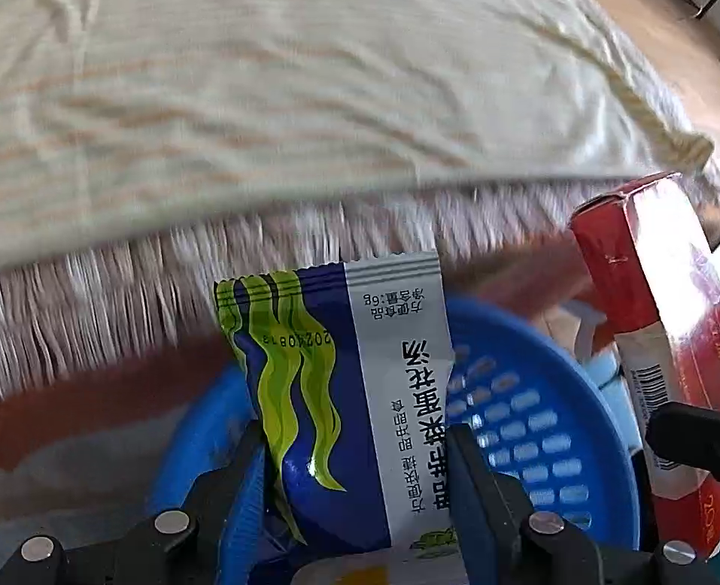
the depth at the striped blanket seen at x=240, y=66? 0.181 m
Depth to point x=38, y=542, please. 0.060 m
Which sits further from the lens, the blue-and-green snack packet seen at x=346, y=392 or the blue basket seen at x=542, y=382? the blue basket
point x=90, y=39 further than 0.3 m from cam no
Which is the more distant of point x=508, y=429 and point x=291, y=322? point x=508, y=429
More than 0.092 m between the camera and point x=399, y=74? yes
